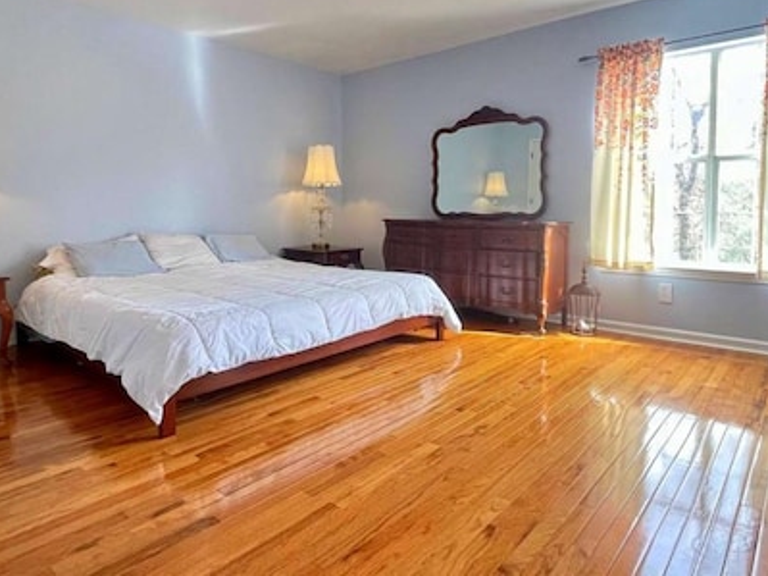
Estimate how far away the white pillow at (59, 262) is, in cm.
367.8
